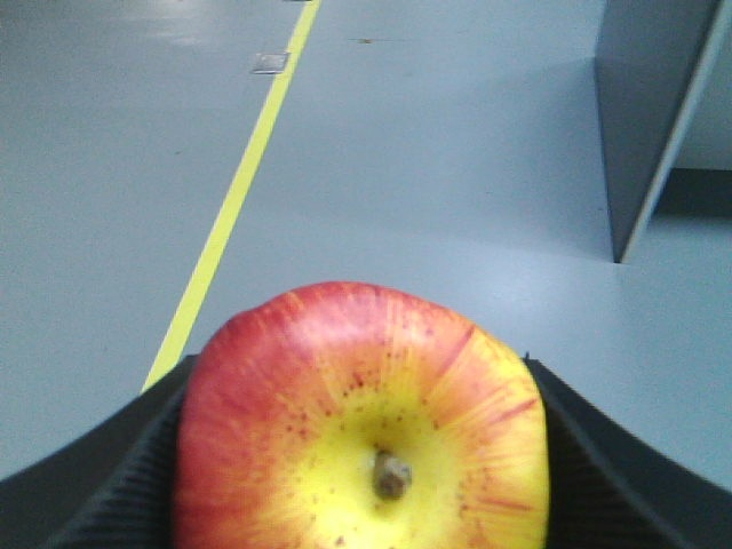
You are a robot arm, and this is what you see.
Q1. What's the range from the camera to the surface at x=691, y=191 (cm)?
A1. 139.2 centimetres from the camera.

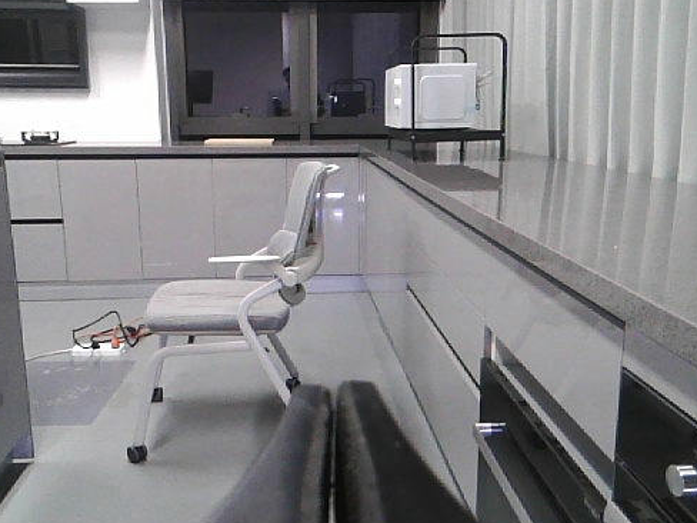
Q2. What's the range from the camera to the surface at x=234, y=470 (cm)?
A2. 206.7 centimetres from the camera.

